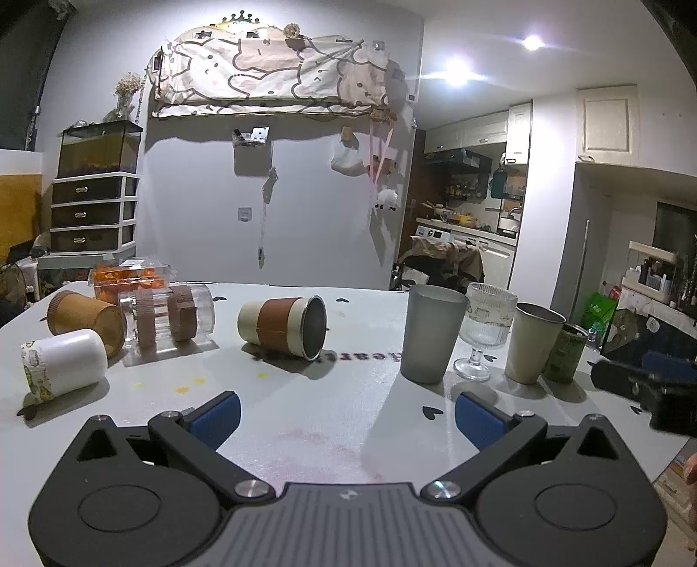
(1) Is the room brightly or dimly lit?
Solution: brightly lit, by ceiling lights
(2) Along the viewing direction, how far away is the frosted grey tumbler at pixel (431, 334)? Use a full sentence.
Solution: From the viewpoint of this photo, the frosted grey tumbler at pixel (431, 334) is 376 mm away.
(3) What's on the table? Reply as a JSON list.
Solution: ["white patterned cup", "brown cup", "clear cup with brown bands", "clear box with orange contents", "cream cup with brown band", "frosted grey tumbler", "clear stemmed glass", "beige cup", "green cup"]
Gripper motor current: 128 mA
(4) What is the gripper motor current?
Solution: 128 mA
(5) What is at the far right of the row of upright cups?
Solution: a green cup
